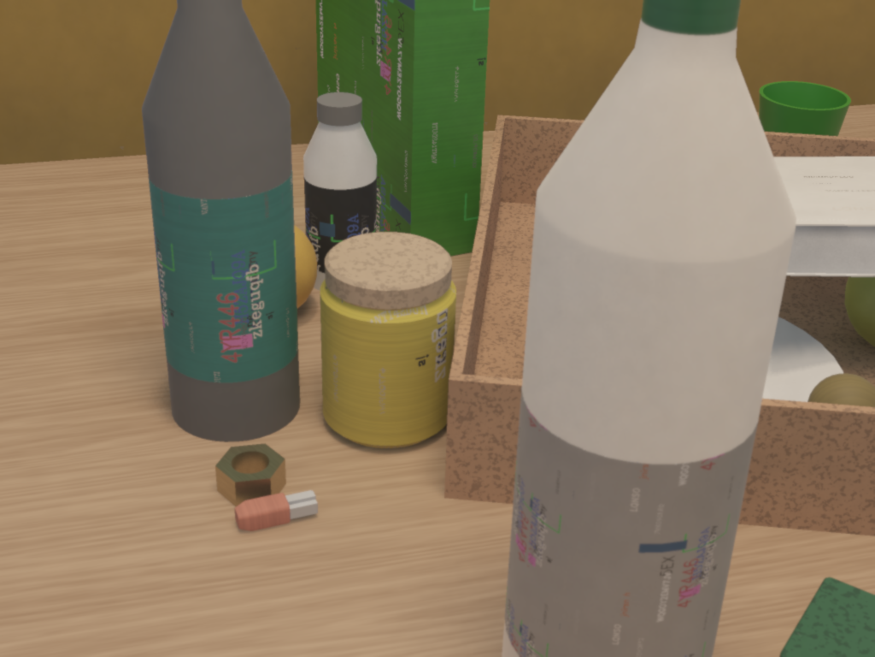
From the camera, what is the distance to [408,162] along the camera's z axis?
0.847m

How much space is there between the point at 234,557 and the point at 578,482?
0.236m

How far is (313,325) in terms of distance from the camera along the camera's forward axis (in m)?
0.797

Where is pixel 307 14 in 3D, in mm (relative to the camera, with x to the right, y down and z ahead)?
(-122, -292, 1110)

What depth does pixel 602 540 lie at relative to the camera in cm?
42.8

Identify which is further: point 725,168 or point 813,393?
point 813,393

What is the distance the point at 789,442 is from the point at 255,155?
12.03 inches

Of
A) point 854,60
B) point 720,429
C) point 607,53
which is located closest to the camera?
point 720,429

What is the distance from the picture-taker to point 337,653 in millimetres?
538

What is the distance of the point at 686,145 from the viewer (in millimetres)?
369

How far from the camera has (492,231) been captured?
0.862 meters

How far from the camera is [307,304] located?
0.822 metres

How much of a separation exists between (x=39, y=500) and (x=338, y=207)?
0.935 ft

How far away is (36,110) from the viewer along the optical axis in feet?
3.568

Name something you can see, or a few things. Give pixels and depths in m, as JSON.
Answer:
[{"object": "bottle", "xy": [338, 177], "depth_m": 0.793}, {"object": "plug", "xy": [274, 510], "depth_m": 0.608}]

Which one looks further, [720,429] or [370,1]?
[370,1]

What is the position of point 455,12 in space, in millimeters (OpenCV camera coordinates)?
(12, -213, 801)

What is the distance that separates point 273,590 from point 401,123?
0.388 meters
